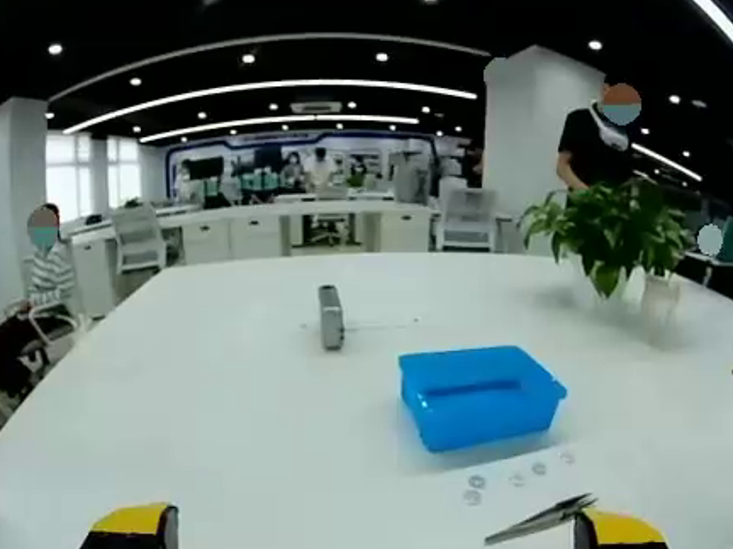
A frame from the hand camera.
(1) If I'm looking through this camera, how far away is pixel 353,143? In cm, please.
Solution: ~537.0 cm
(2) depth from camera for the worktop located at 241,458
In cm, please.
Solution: ~30.8 cm
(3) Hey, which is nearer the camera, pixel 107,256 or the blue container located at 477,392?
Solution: the blue container located at 477,392
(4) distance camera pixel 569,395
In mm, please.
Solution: ~408 mm
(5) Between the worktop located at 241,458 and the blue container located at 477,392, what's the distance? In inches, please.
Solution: ~11.5 in
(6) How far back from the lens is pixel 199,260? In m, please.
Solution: ~2.629 m
